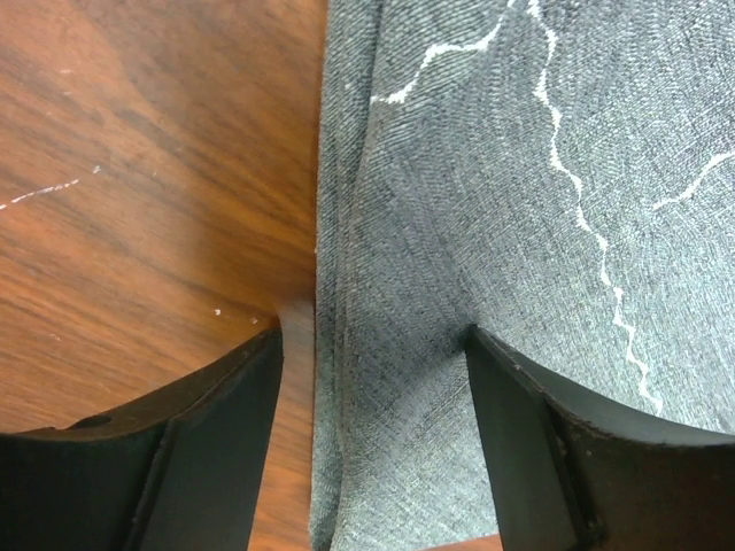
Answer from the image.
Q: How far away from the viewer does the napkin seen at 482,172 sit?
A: ~4.6 in
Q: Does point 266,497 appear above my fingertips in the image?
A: no
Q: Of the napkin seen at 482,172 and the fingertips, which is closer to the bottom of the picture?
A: the fingertips
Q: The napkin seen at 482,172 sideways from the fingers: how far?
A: 1.1 in to the right
